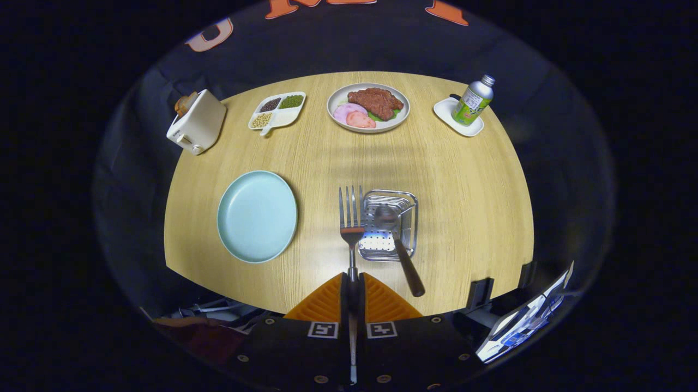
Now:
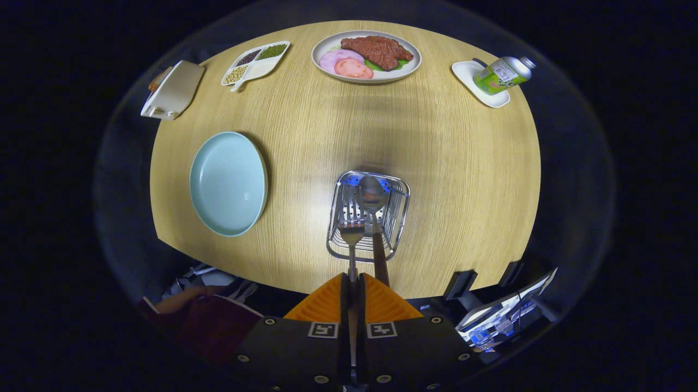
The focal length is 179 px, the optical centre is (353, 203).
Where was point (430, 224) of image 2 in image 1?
[439, 240]
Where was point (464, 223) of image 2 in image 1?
[469, 236]
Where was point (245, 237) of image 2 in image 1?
[270, 264]
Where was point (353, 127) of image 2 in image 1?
[365, 168]
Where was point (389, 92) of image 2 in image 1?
[389, 138]
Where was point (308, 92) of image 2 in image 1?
[327, 142]
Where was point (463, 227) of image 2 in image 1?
[469, 240]
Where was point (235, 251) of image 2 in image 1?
[256, 279]
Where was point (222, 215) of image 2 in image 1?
[248, 244]
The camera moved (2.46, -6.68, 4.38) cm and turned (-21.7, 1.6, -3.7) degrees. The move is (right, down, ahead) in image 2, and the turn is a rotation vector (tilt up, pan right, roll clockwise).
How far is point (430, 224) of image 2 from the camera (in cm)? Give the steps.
Same point in image 1: (439, 240)
Lens distortion: too large to triangulate
Estimated depth ≈ 26.8 cm
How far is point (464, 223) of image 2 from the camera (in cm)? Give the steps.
Same point in image 1: (469, 236)
Lens distortion: too large to triangulate
Estimated depth ≈ 26.5 cm
